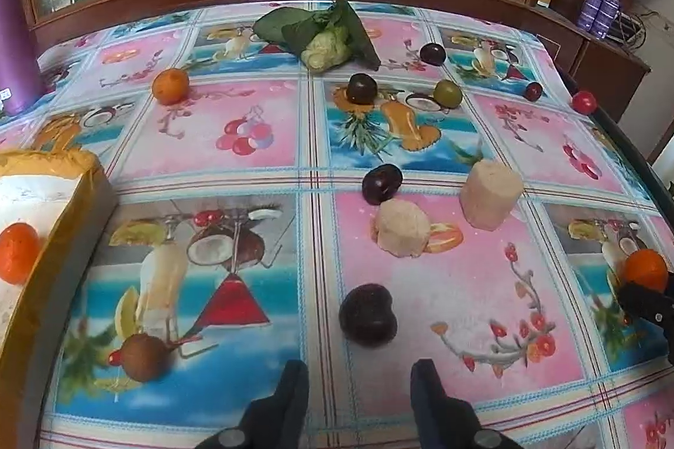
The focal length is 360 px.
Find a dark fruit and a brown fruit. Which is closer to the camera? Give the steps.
Dark fruit: pixel (368, 321), depth: about 14.5 cm
Brown fruit: pixel (144, 353), depth: about 12.2 cm
Compare the depths: 12.2 < 14.5
Answer: brown fruit
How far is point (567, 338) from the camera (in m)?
0.171
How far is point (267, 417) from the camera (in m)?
0.083
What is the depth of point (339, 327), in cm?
16.0
